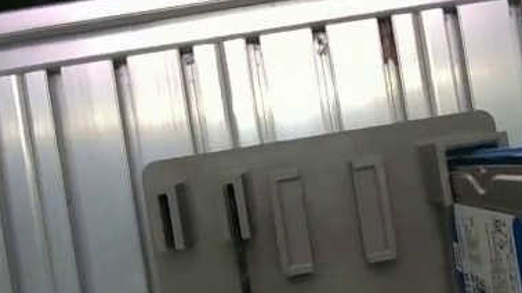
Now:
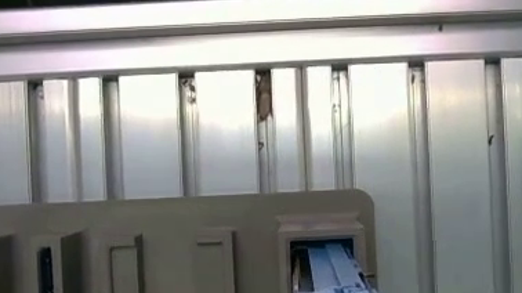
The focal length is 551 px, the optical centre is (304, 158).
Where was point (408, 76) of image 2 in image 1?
[508, 11]
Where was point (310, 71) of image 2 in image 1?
[424, 14]
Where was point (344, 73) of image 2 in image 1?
[452, 14]
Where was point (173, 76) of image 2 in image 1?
[308, 31]
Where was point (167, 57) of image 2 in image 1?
[300, 15]
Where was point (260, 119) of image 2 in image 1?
[384, 61]
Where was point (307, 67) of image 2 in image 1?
[421, 11]
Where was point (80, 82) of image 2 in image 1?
[225, 45]
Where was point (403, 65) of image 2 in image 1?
[504, 1]
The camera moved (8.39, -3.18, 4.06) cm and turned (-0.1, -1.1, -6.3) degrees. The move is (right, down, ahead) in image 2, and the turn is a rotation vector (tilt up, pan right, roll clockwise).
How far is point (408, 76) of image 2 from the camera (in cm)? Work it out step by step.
Match in image 1: (508, 11)
Lens distortion: small
Without the rotation = (508, 11) rotated by (0.1, 1.1, 6.3) degrees = (535, 33)
Shift in x = 535 - 408 = 127 px
Pixels from centre = 535 - 304 = 231 px
Depth = (focal length * move right - pixels from centre * move ahead) / shift = (551 * 8.39 - 231 * 4.06) / 127 = (4622.89 - 937.86) / 127 = 3685.03 / 127 = 29.0 cm
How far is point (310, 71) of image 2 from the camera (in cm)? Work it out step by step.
Match in image 1: (424, 14)
Lens distortion: small
Without the rotation = (424, 14) rotated by (0.1, 1.1, 6.3) degrees = (450, 27)
Shift in x = 450 - 310 = 140 px
Pixels from centre = 450 - 304 = 146 px
Depth = (focal length * move right - pixels from centre * move ahead) / shift = (551 * 8.39 - 146 * 4.06) / 140 = (4622.89 - 592.76) / 140 = 4030.13 / 140 = 28.8 cm
